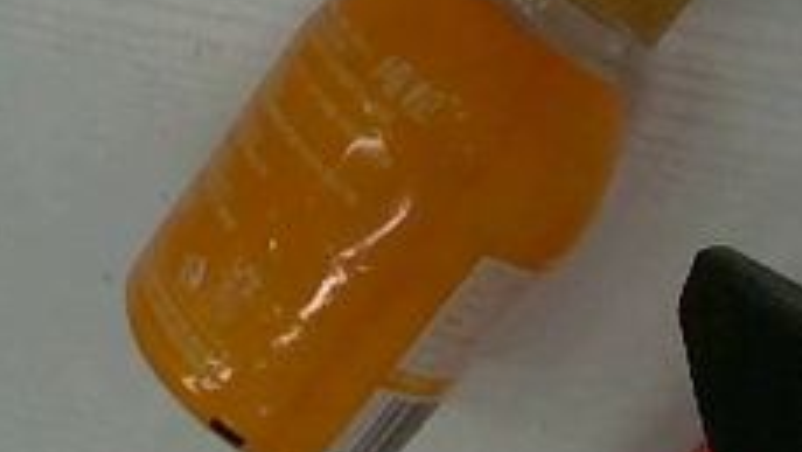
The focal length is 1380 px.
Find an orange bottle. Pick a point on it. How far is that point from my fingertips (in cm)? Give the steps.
Where the fingertips would meet: at (281, 244), depth ≈ 14.9 cm
Orange bottle: at (425, 145), depth ≈ 22.5 cm
Forward = object depth - fingertip depth = 22.5 - 14.9 = 7.6 cm
Right of the fingertips ≈ 2.3 cm
Down from the fingertips ≈ -0.7 cm
Total distance = sqrt(forward^2 + right^2 + down^2) = sqrt(7.6^2 + 2.3^2 + (-0.7)^2) = 8.0 cm
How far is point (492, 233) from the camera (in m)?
0.228
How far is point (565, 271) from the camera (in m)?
0.282
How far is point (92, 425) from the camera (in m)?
0.341
